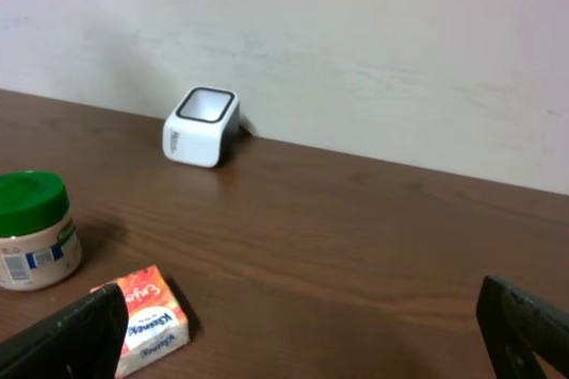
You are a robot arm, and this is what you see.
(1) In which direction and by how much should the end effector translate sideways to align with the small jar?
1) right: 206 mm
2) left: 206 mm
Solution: 2
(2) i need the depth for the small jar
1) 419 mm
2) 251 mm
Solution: 2
